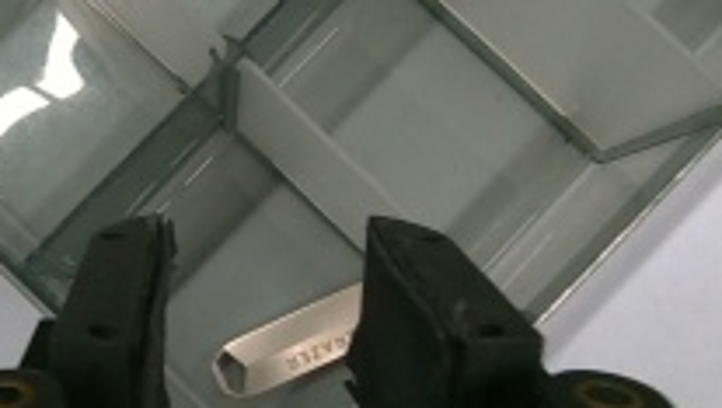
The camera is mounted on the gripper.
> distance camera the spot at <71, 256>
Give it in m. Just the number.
0.114
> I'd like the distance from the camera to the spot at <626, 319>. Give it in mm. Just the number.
169
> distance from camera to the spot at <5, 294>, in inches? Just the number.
5.8
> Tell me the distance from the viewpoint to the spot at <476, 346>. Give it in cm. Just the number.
7.7
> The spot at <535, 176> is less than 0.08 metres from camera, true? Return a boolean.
False
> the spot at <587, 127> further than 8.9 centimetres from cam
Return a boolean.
True
